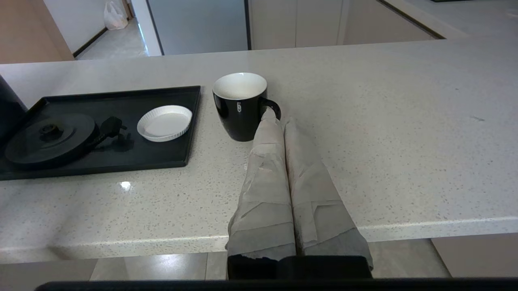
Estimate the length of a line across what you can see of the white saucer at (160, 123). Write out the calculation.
Real size ≈ 9.0 cm
Edge pixels: (137, 123), (189, 123)
Size in pixels = 189 - 137 = 52 px
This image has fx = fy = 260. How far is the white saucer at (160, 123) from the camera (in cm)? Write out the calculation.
Depth = focal length × real size / size in pixels = 260 × 9.0 / 52 = 45.0 cm
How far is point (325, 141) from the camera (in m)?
0.413
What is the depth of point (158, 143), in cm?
42.0
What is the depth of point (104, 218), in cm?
32.4
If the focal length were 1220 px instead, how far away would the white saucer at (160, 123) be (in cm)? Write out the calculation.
Depth = focal length × real size / size in pixels = 1220 × 9.0 / 52 = 211.2 cm
